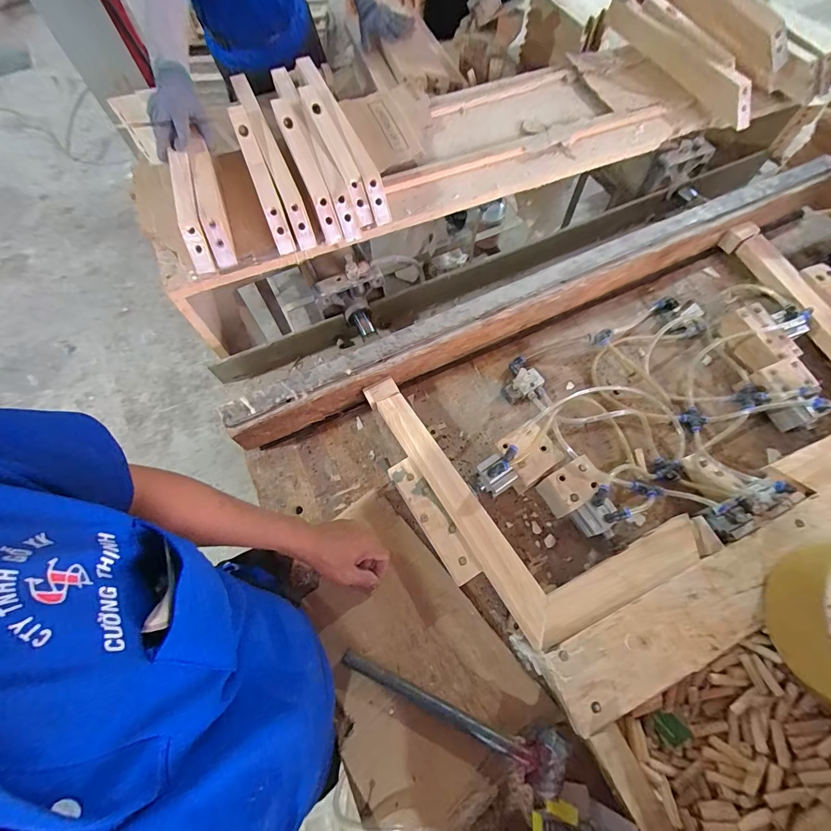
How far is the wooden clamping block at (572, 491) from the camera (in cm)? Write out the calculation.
Edge pixels: (545, 504), (597, 468)
Actual size ≈ 10.2 cm
Size in the image = √((597 − 545)² + (504 − 468)²) = 63 px
Focal length ≈ 400 px
Distance = focal length × actual size / size in the image = 400 × 10.2 / 63 = 64.8 cm
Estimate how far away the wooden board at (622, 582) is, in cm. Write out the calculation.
Edge pixels: (544, 625), (696, 533)
Actual size ≈ 26.6 cm
Size in the image = √((696 − 544)² + (625 − 533)²) = 178 px
Distance = focal length × actual size / size in the image = 400 × 26.6 / 178 = 59.8 cm
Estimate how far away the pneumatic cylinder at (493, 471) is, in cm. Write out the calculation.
Edge pixels: (515, 445), (477, 491)
Actual size ≈ 9.4 cm
Size in the image = √((515 − 477)² + (491 − 445)²) = 60 px
Distance = focal length × actual size / size in the image = 400 × 9.4 / 60 = 62.7 cm
